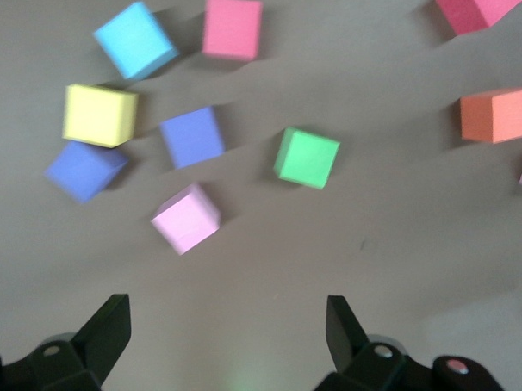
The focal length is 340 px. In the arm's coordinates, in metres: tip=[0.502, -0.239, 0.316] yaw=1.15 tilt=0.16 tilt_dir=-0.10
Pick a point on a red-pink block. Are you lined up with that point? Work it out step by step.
Red-pink block: at (232, 20)
Where the gripper would land: (230, 176)
Error right in the image: about 0.009 m
Error up in the image: about 0.195 m
Image right, in the arm's axes = (cos(yaw), sin(yaw)) = (cos(1.15), sin(1.15)) = (0.408, 0.913)
Image up, in the arm's axes = (-sin(yaw), cos(yaw)) = (-0.913, 0.408)
Move = error right * image right + error up * image up = 0.009 * (0.408, 0.913) + 0.195 * (-0.913, 0.408) = (-0.174, 0.088) m
Goal = tip + move = (0.502, -0.239) + (-0.174, 0.088) = (0.328, -0.151) m
Distance to move = sqrt((-0.174)^2 + 0.088^2) = 0.195 m
Lined up (within 0.02 m)? 0.195 >= 0.02, so no
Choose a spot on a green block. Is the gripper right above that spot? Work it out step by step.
Green block: at (307, 156)
Where the gripper would land: (230, 176)
Error right in the image: about 0.098 m
Error up in the image: about 0.036 m
Image right, in the arm's axes = (cos(yaw), sin(yaw)) = (cos(1.15), sin(1.15)) = (0.408, 0.913)
Image up, in the arm's axes = (-sin(yaw), cos(yaw)) = (-0.913, 0.408)
Move = error right * image right + error up * image up = 0.098 * (0.408, 0.913) + 0.036 * (-0.913, 0.408) = (0.007, 0.104) m
Goal = tip + move = (0.502, -0.239) + (0.007, 0.104) = (0.509, -0.135) m
Distance to move = sqrt(0.007^2 + 0.104^2) = 0.104 m
Lined up (within 0.02 m)? 0.104 >= 0.02, so no
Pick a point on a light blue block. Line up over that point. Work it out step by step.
Light blue block: at (132, 38)
Where the gripper would land: (230, 176)
Error right in the image: about -0.104 m
Error up in the image: about 0.178 m
Image right, in the arm's axes = (cos(yaw), sin(yaw)) = (cos(1.15), sin(1.15)) = (0.408, 0.913)
Image up, in the arm's axes = (-sin(yaw), cos(yaw)) = (-0.913, 0.408)
Move = error right * image right + error up * image up = -0.104 * (0.408, 0.913) + 0.178 * (-0.913, 0.408) = (-0.205, -0.022) m
Goal = tip + move = (0.502, -0.239) + (-0.205, -0.022) = (0.297, -0.261) m
Distance to move = sqrt((-0.205)^2 + (-0.022)^2) = 0.206 m
Lined up to begin with (within 0.02 m)? 0.206 >= 0.02, so no
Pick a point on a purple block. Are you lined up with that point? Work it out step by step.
Purple block: at (188, 218)
Where the gripper would land: (230, 176)
Error right in the image: about -0.056 m
Error up in the image: about -0.041 m
Image right, in the arm's axes = (cos(yaw), sin(yaw)) = (cos(1.15), sin(1.15)) = (0.408, 0.913)
Image up, in the arm's axes = (-sin(yaw), cos(yaw)) = (-0.913, 0.408)
Move = error right * image right + error up * image up = -0.056 * (0.408, 0.913) + (-0.041) * (-0.913, 0.408) = (0.015, -0.068) m
Goal = tip + move = (0.502, -0.239) + (0.015, -0.068) = (0.517, -0.307) m
Distance to move = sqrt(0.015^2 + (-0.068)^2) = 0.070 m
Lined up (within 0.02 m)? 0.070 >= 0.02, so no
